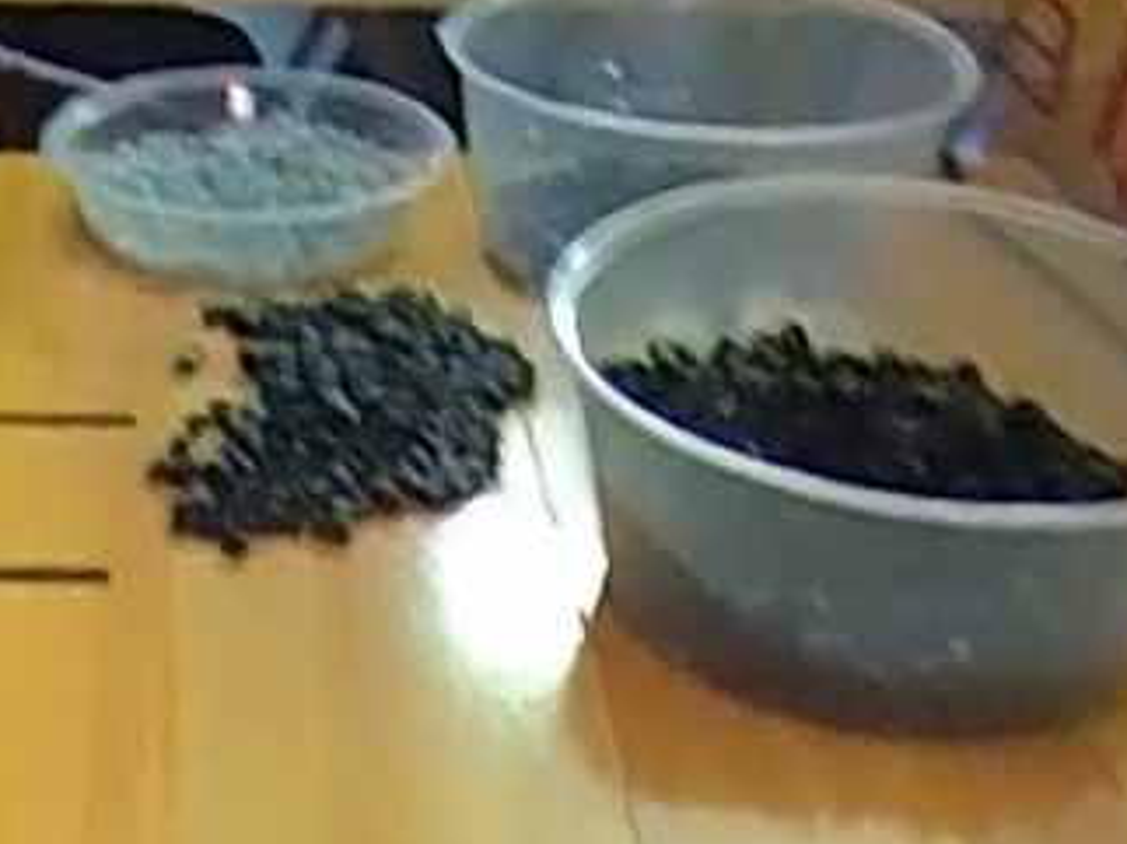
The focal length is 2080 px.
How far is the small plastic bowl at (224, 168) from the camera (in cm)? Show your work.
Edge pixels: (41, 154), (457, 154)
Actual span ≈ 20.4 cm
Span in pixels = 457 - 41 = 416 px
Distance from the camera = focal length · actual span / span in pixels = 2080 · 20.4 / 416 = 102.0 cm
